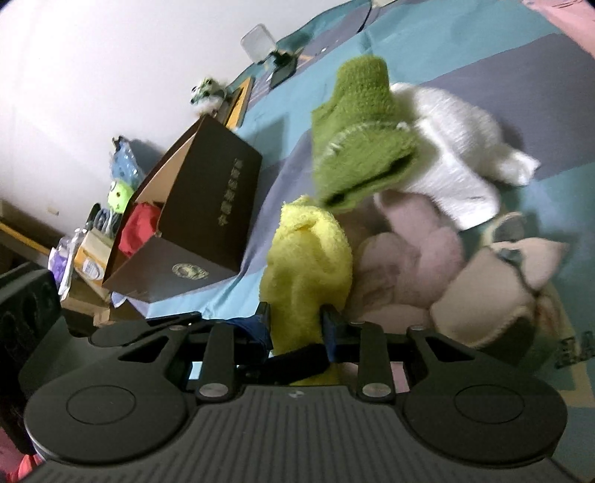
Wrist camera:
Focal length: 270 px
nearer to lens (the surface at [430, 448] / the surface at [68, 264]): surface at [430, 448]
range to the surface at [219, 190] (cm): 32.2
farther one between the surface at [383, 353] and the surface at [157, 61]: surface at [157, 61]
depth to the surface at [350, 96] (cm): 12.2
